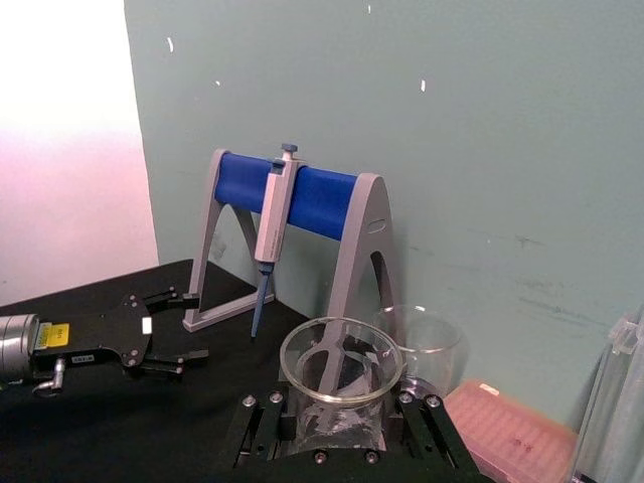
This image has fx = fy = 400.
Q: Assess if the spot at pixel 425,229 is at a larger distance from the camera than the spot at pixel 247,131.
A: No.
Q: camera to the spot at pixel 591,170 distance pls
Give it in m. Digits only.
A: 0.329
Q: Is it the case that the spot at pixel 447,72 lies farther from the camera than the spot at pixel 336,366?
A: Yes.
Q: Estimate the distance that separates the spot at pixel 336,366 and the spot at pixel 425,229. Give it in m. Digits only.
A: 0.329
